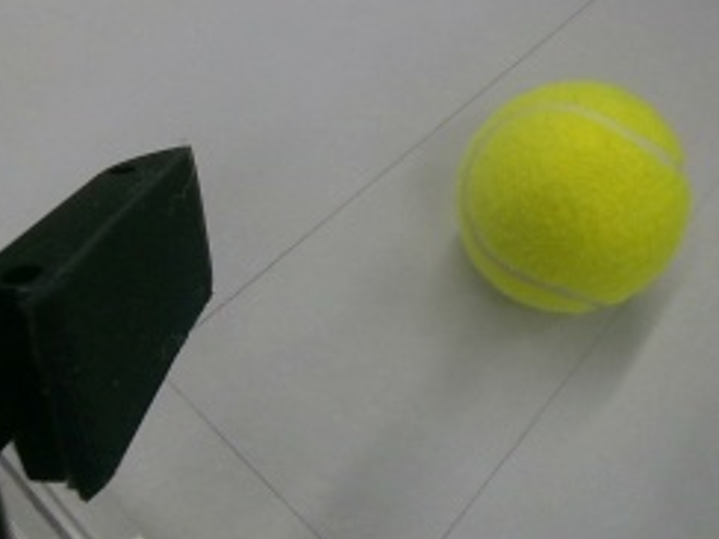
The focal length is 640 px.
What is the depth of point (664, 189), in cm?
16.5
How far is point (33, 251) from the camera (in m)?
0.069
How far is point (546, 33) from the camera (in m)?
0.277
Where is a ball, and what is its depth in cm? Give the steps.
Position in the image: (573, 195)
Endpoints: (457, 213), (687, 180)
Apparent size = sqrt((687 - 457)^2 + (213 - 180)^2) = 232 px
Physical size ≈ 6.3 cm
Distance = focal length * physical size / apparent size = 640 * 6.3 / 232 = 17.4 cm
